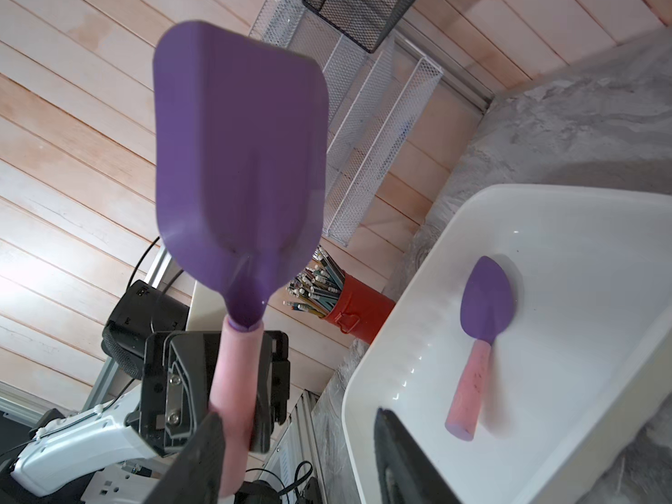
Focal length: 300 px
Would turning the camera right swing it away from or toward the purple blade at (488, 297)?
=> toward
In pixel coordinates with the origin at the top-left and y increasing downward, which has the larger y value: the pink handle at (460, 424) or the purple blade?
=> the pink handle
